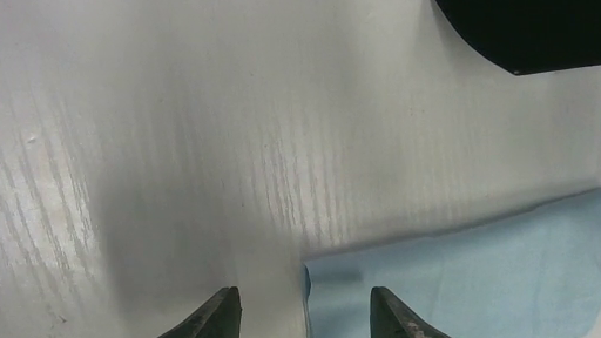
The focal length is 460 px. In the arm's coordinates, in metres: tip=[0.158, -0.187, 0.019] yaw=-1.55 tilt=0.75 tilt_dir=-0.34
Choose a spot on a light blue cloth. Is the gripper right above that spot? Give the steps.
Light blue cloth: pixel (512, 286)
Where the gripper would land: (293, 288)
Error right in the image: about 0.095 m
Error up in the image: about -0.009 m
Image right, in the arm's axes = (cos(yaw), sin(yaw)) = (cos(-1.55), sin(-1.55)) = (0.021, -1.000)
Image up, in the arm's axes = (-sin(yaw), cos(yaw)) = (1.000, 0.021)
Move = error right * image right + error up * image up = 0.095 * (0.021, -1.000) + (-0.009) * (1.000, 0.021) = (-0.007, -0.095) m
Target = tip + move = (0.158, -0.187) + (-0.007, -0.095) = (0.151, -0.282) m
Length of the move = sqrt((-0.007)^2 + (-0.095)^2) = 0.095 m
Lined up (within 0.02 m)? 0.095 >= 0.02, so no
